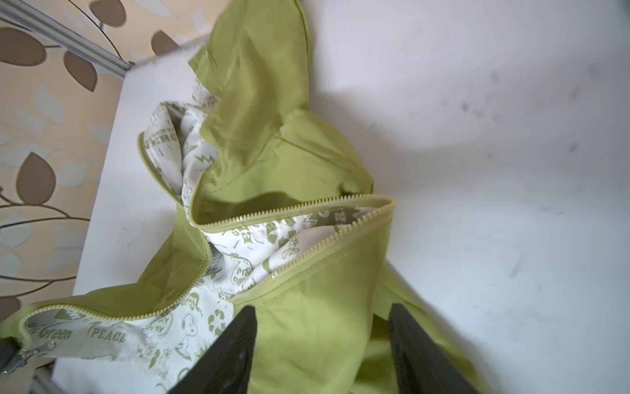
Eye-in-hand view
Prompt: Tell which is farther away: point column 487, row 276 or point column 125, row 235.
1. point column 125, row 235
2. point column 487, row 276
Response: 1. point column 125, row 235

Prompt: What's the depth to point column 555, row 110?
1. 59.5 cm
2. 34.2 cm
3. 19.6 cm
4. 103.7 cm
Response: 3. 19.6 cm

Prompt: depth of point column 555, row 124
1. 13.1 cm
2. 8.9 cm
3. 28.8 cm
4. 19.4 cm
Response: 4. 19.4 cm

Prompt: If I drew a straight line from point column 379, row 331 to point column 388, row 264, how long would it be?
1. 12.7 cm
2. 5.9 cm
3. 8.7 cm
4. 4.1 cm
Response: 2. 5.9 cm

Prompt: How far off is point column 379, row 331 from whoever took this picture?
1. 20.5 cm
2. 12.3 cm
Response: 1. 20.5 cm

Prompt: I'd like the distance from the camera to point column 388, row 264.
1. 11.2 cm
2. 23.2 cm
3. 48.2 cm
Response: 2. 23.2 cm

